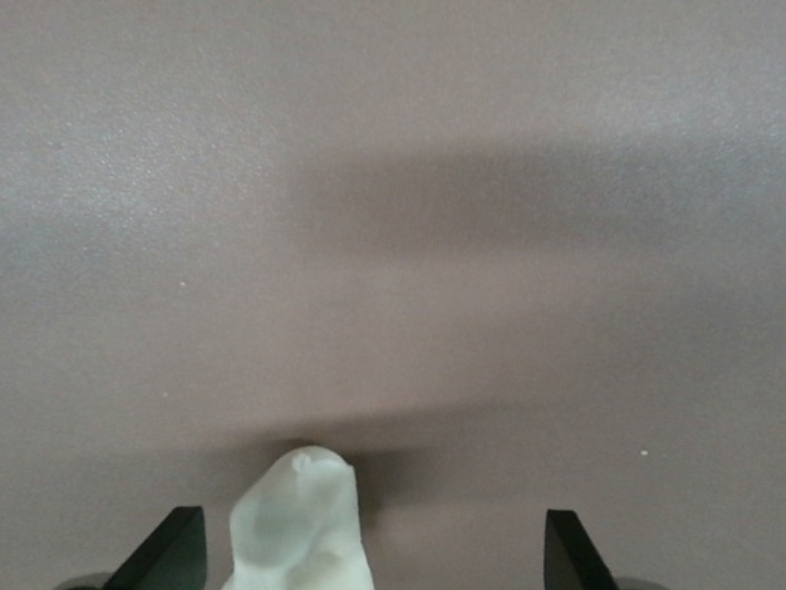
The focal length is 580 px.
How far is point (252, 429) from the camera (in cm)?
19.1
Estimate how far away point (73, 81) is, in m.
0.163
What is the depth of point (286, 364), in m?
0.186
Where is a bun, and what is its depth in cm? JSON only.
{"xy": [299, 575], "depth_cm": 16.0}
